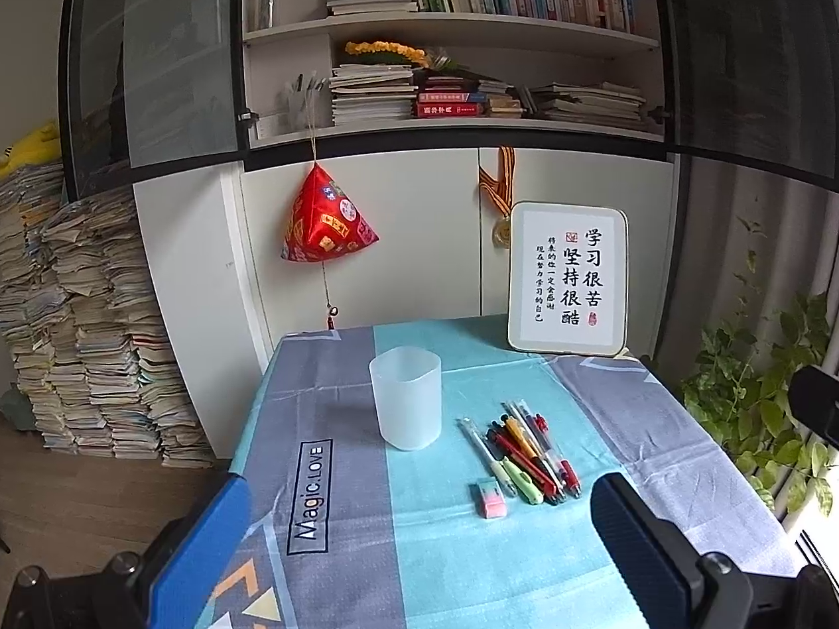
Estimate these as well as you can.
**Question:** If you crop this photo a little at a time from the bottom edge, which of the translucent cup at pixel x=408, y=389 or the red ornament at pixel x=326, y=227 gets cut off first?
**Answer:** the translucent cup

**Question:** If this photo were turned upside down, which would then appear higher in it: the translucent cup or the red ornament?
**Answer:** the translucent cup

